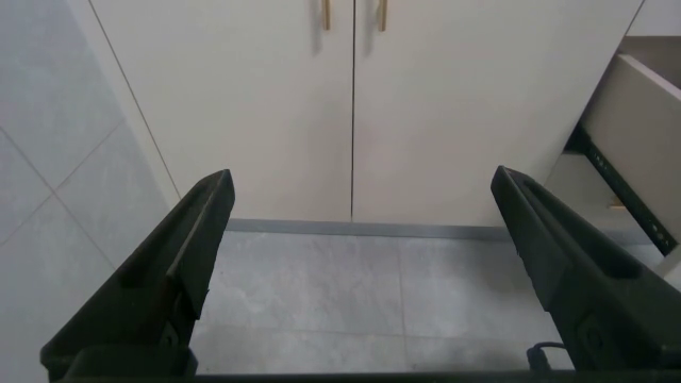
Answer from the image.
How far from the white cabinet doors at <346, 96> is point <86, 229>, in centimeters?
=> 49.9
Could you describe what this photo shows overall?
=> Two dark gripper fingers reach in from the lower corners, over a grey tiled floor. Ahead of them is a pale piece of furniture with closed doors and brass-coloured handles. On the right, a drawer is pulled open, showing its dark metal runner.
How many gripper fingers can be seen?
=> There are two gripper fingers.
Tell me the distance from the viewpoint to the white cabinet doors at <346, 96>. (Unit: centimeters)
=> 61.4
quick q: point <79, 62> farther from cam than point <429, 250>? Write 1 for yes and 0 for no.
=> 0
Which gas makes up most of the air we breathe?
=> Nitrogen
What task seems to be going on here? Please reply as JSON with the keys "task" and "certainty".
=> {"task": "possibly opening or closing a drawer, as one is pulled out on the right", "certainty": "low"}
